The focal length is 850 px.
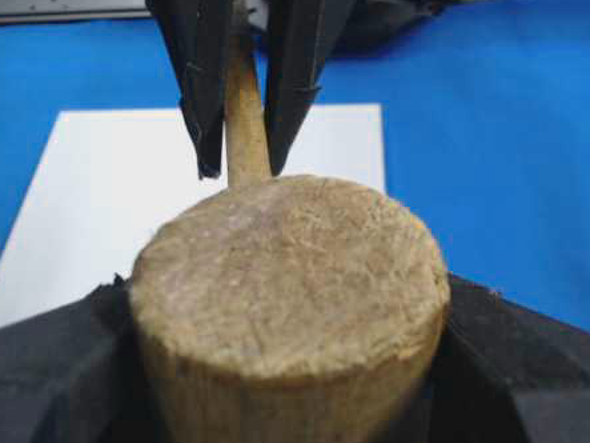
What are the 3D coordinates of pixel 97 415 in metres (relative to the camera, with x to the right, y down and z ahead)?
(-0.025, 0.025, 0.108)

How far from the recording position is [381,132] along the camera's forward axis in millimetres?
551

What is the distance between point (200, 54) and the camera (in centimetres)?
22.4

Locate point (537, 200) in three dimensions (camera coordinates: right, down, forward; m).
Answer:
(0.142, -0.012, 0.499)

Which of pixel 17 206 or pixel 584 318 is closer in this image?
pixel 584 318

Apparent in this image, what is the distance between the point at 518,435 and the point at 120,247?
1.328ft

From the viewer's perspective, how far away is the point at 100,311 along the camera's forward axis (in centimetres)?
12.3

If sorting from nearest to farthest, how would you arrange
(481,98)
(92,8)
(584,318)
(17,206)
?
(584,318) < (17,206) < (481,98) < (92,8)

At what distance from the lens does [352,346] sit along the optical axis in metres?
0.091

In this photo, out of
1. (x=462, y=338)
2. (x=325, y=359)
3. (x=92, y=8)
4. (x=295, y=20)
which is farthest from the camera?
(x=92, y=8)

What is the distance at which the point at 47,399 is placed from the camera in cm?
9.2

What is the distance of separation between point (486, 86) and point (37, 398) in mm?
533

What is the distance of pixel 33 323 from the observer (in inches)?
4.59

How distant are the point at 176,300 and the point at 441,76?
1.724 ft

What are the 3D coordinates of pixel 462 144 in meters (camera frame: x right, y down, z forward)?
(0.106, -0.049, 0.541)

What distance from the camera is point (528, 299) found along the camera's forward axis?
442 mm

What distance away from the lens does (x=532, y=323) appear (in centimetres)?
11.8

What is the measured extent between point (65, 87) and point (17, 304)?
21.6 cm

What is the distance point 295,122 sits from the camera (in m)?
0.241

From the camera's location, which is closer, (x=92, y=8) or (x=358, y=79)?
(x=358, y=79)

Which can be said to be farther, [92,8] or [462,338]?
[92,8]

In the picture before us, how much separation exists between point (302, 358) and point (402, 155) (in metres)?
0.455

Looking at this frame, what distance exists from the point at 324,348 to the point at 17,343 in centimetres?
4.3
